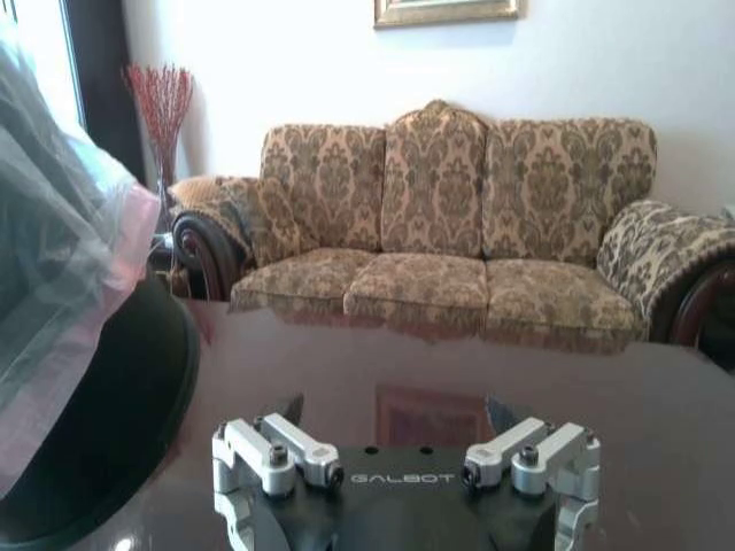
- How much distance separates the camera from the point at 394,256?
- about 1.90 m
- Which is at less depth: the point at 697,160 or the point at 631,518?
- the point at 631,518
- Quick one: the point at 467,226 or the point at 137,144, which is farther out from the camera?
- the point at 137,144
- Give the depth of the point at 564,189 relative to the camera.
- about 1.77 m
